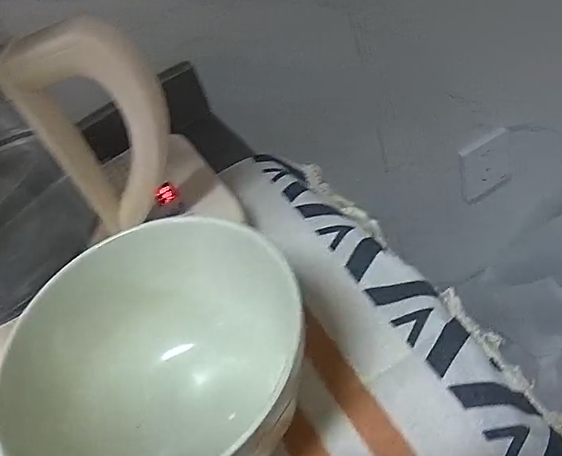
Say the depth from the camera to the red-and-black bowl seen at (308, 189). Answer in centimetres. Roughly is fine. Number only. no red-and-black bowl visible
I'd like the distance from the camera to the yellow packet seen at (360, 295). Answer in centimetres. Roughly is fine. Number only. no yellow packet visible
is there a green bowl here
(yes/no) yes
